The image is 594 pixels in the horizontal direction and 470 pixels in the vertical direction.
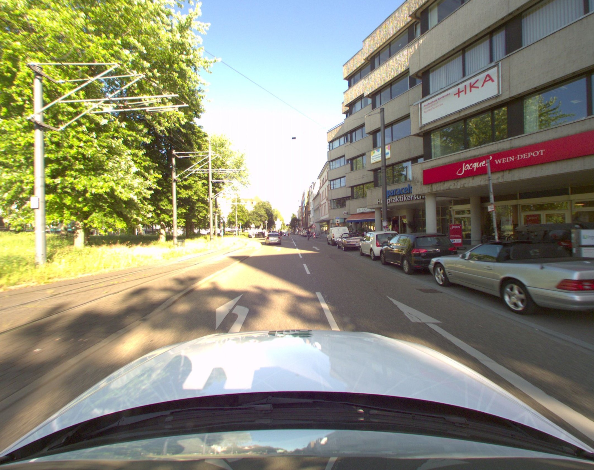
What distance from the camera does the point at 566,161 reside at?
1139cm

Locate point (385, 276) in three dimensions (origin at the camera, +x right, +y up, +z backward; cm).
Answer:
(298, -137, -927)

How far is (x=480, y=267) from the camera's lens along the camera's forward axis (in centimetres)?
618

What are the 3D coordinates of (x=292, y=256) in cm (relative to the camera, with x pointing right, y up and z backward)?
(-34, -125, -1642)

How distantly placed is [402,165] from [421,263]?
68.6ft

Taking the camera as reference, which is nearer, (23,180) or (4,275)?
(4,275)

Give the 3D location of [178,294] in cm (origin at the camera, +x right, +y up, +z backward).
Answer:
(-279, -137, -621)

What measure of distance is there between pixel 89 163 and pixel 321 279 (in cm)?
1178

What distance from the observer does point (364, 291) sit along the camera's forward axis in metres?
7.14

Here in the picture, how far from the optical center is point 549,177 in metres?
12.9

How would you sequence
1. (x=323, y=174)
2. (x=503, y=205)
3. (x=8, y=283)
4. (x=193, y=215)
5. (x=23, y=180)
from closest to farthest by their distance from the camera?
1. (x=8, y=283)
2. (x=23, y=180)
3. (x=503, y=205)
4. (x=193, y=215)
5. (x=323, y=174)

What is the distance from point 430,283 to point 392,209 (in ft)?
80.2

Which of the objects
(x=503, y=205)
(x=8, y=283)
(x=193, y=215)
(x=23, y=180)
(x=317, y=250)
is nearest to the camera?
(x=8, y=283)

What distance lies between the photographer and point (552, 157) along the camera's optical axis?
38.3 ft

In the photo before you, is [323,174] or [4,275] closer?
[4,275]

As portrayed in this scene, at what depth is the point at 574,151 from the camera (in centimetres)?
1109

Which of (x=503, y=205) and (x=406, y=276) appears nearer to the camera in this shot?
(x=406, y=276)

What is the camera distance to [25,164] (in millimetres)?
12172

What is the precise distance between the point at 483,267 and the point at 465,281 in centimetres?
86

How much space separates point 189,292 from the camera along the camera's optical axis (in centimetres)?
676

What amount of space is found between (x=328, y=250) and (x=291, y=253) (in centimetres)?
385

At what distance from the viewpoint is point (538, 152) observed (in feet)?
39.5

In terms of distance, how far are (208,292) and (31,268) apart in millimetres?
6204
